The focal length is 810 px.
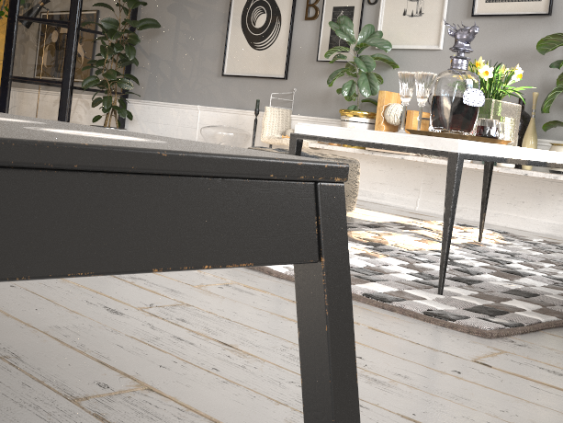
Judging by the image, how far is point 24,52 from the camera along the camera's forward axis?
7.37m

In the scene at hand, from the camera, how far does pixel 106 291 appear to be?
2176 mm

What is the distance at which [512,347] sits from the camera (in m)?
2.09

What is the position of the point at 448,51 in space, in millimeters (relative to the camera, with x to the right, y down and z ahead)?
(1187, -1130, 5703)

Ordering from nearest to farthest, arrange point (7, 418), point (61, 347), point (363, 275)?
point (7, 418), point (61, 347), point (363, 275)

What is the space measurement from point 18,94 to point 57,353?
629 centimetres

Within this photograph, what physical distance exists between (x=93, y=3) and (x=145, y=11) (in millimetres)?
552

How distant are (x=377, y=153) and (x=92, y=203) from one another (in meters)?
5.28

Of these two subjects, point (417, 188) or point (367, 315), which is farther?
point (417, 188)

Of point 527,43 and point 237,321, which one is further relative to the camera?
point 527,43

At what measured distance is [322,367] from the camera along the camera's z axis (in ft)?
2.47

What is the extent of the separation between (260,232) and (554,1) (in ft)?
16.4

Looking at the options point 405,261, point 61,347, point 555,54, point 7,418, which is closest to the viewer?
point 7,418

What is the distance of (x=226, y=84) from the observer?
7330mm

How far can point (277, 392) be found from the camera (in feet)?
5.01

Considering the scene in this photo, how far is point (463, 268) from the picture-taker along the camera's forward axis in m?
3.18

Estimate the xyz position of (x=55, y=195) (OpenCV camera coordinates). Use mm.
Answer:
(-152, -11, 547)

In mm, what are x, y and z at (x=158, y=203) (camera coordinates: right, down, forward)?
(-92, -6, 610)

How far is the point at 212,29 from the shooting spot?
747 cm

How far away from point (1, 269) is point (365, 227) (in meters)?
3.70

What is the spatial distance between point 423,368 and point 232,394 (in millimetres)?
512

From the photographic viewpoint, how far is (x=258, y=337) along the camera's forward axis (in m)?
1.89

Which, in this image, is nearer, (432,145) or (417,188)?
(432,145)
